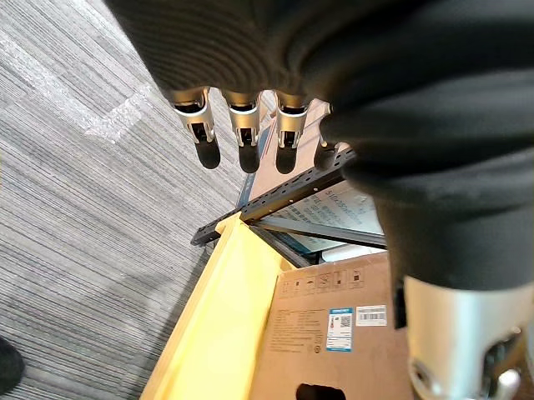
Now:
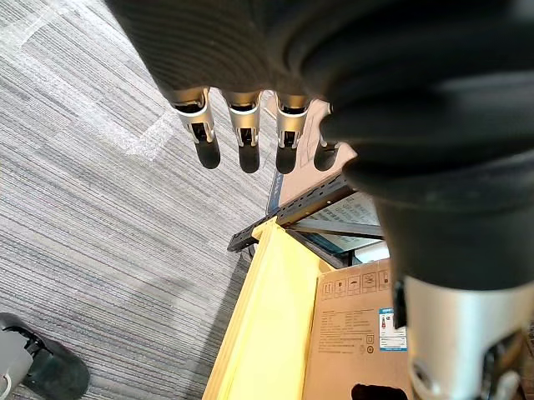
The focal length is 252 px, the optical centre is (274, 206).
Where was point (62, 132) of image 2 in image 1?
[15, 104]
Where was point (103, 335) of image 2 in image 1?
[43, 325]
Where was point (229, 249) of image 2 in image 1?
[193, 243]
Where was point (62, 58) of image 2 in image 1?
[24, 26]
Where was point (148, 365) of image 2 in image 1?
[92, 358]
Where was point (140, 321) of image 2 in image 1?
[86, 312]
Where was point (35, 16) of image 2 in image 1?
out of view
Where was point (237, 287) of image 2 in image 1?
[196, 282]
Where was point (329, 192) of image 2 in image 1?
[291, 191]
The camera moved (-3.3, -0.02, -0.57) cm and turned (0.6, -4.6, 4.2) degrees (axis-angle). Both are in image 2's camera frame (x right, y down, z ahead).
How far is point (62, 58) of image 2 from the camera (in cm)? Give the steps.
Same point in image 1: (24, 26)
Lens distortion: too large to triangulate
Estimated depth ≈ 62.6 cm
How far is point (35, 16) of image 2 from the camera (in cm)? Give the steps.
Same point in image 1: out of view, so can't triangulate
Estimated depth ≈ 61.6 cm
